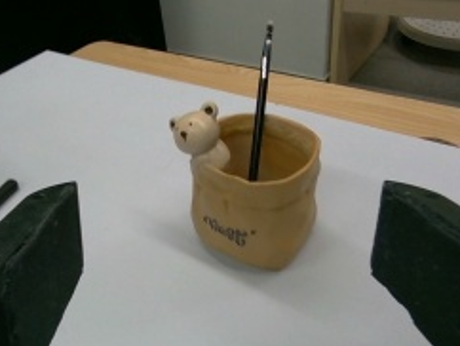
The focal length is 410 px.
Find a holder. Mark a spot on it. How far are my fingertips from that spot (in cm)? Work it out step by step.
Where the fingertips would meet: pixel (223, 204), depth: about 11.2 cm
Holder: pixel (255, 202), depth: about 23.0 cm
Ahead = object depth - fingertip depth = 23.0 - 11.2 = 11.8 cm
Right of the fingertips: about 2.7 cm
Down from the fingertips: about 0.6 cm
Straight-line distance = sqrt(ahead^2 + right^2 + down^2) = sqrt(11.8^2 + 2.7^2 + 0.6^2) = 12.1 cm
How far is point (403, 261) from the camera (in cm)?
8.8
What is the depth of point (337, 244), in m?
0.278
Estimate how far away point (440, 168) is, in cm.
31.9
